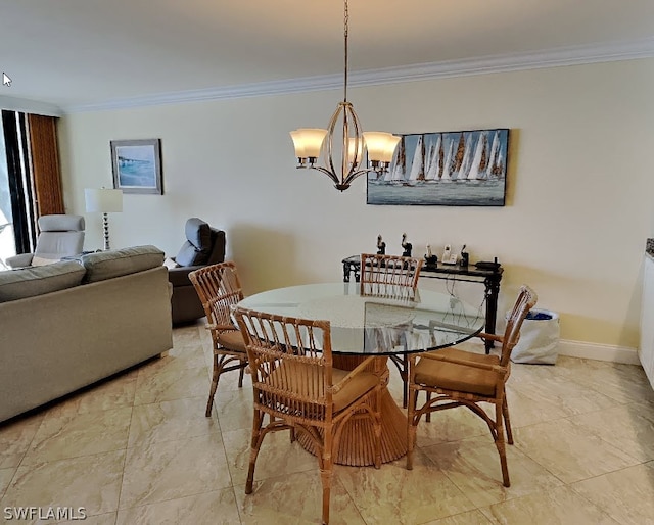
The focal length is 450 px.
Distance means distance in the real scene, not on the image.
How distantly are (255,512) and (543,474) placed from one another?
1.41 meters

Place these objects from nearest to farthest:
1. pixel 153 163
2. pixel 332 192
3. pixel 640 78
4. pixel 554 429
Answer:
1. pixel 554 429
2. pixel 640 78
3. pixel 332 192
4. pixel 153 163

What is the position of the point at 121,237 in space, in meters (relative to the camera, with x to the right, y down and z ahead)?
(-2.73, -0.33, 6.02)

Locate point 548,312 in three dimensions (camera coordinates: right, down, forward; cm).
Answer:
(184, 41, 379)

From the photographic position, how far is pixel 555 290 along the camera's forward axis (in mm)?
3836

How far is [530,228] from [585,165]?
2.05 feet

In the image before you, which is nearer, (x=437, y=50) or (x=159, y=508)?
(x=159, y=508)

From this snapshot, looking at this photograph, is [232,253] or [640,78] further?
[232,253]

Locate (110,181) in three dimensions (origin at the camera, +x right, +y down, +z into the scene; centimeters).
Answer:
(-284, -107, 598)

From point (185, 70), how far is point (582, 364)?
4300 mm

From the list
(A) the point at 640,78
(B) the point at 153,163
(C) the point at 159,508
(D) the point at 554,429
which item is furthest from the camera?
(B) the point at 153,163

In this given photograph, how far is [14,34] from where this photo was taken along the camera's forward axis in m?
3.18

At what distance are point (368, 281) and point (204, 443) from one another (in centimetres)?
159

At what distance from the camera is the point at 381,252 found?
4.23 metres

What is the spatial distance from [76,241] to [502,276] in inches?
189

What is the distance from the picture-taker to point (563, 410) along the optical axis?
291 cm

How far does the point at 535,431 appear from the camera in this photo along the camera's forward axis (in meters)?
2.66

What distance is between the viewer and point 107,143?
5887mm

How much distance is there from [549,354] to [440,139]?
6.66 ft

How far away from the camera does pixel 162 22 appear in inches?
117

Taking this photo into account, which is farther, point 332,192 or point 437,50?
point 332,192

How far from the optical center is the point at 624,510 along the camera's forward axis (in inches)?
78.9

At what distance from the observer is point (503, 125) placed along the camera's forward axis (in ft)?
12.6
